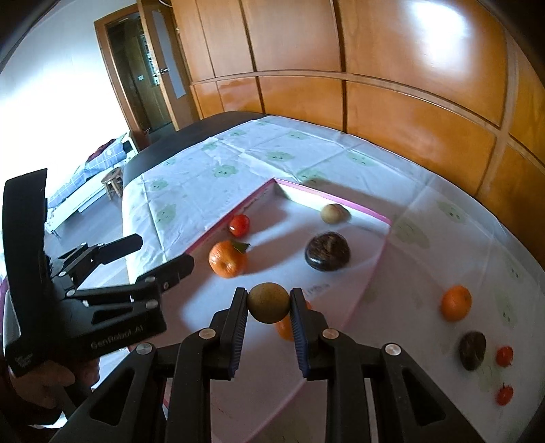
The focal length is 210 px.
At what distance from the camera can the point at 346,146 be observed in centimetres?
40.6

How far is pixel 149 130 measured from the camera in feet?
10.63

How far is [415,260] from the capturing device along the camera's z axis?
0.691 feet

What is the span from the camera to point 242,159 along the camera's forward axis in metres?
0.43

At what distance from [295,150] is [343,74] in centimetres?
24.6

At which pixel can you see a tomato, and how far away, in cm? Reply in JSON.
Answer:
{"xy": [239, 225], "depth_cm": 26.2}

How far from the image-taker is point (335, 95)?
1.408 feet

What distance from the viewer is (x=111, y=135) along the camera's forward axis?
185.7cm

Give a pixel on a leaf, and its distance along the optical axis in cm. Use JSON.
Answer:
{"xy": [241, 247], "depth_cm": 21.5}

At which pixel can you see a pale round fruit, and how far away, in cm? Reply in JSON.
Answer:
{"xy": [334, 214], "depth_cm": 25.2}

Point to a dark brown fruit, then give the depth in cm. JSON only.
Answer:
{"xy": [328, 256], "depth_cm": 20.7}

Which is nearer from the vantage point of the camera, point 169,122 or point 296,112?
point 296,112

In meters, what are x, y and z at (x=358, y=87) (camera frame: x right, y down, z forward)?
(0.209, -0.351, 0.360)

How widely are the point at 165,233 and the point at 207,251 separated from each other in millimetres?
106

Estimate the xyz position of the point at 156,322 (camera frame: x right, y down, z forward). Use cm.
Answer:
(-6.1, 4.6, 9.6)

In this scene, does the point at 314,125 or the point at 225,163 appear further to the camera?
the point at 314,125

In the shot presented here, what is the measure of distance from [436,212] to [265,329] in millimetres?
306

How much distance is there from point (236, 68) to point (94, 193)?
6.563 ft

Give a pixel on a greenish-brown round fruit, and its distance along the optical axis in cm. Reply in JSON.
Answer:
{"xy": [268, 302], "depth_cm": 10.7}

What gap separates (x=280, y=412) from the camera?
0.14m

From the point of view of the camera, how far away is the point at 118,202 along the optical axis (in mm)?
1567

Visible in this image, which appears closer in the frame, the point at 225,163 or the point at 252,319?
the point at 252,319
